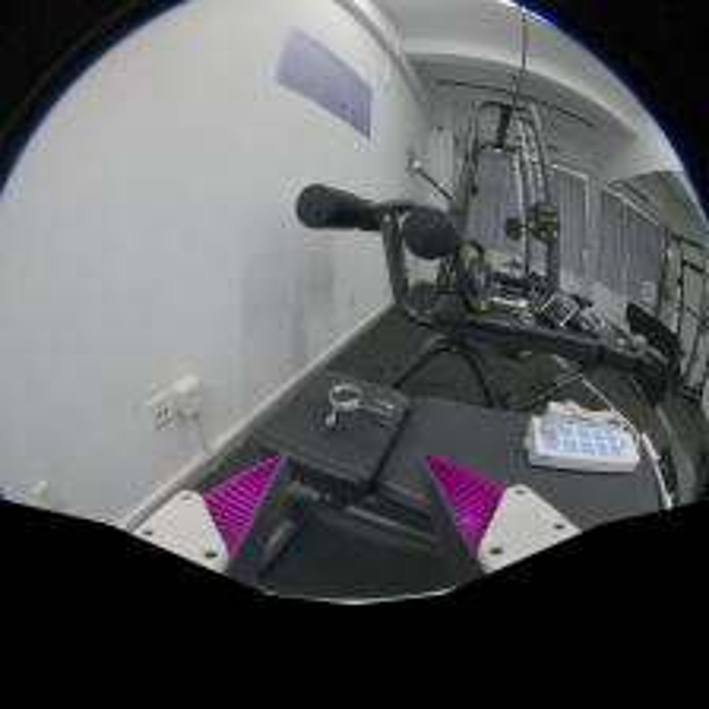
Distance, point (375, 346) to point (438, 324)?
A: 24 centimetres
B: 50 centimetres
C: 103 centimetres
C

Distance, point (314, 314) to point (422, 422)?
A: 199 centimetres
B: 382 centimetres
C: 735 centimetres
D: 104 centimetres
D

Distance, point (362, 343) to point (147, 280)?
A: 153 centimetres
B: 271 centimetres
A

Which is closest to the camera between point (314, 314) and point (375, 346)?
A: point (314, 314)
B: point (375, 346)
A

For this image, is point (517, 223) less than 600 centimetres away from the camera?
A: Yes
B: No
A

